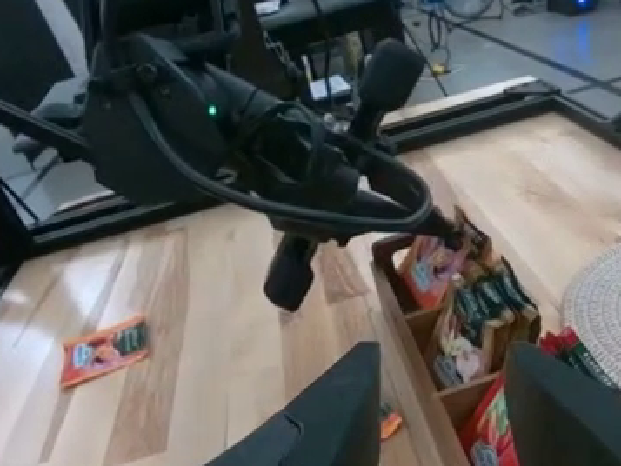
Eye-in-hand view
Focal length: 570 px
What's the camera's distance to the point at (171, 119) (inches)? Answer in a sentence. The point at (171, 119) is at a depth of 10.9 in.
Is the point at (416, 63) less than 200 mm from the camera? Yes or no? No
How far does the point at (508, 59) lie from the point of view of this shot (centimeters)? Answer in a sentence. From where the picture was taken, the point at (508, 59) is about 387.9 cm away.
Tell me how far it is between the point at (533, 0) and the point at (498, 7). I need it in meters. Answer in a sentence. A straight line from the point at (533, 0) to the point at (498, 7) would be 0.318 m long.
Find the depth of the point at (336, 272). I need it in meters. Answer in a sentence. The distance from the camera to the point at (336, 272) is 0.537 m.
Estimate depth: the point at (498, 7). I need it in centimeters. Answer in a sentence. The distance from the camera to the point at (498, 7) is 517.6 cm.
